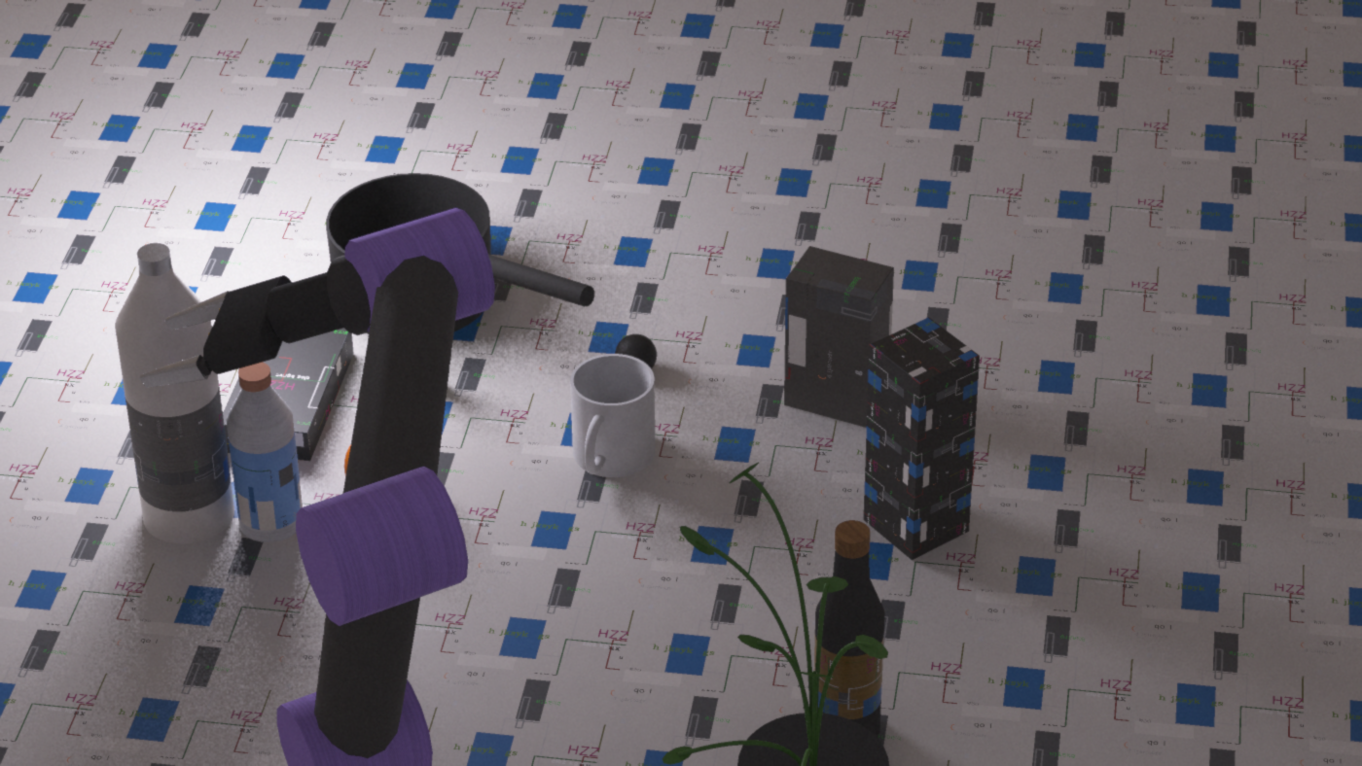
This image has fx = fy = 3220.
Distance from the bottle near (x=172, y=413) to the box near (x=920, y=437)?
Approximately 0.69 meters.
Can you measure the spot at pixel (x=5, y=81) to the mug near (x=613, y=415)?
Approximately 1.02 meters.
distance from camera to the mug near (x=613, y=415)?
Approximately 3.10 meters.
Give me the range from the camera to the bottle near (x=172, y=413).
Approximately 2.98 meters.
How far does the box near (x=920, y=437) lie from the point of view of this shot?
Approximately 2.95 meters.
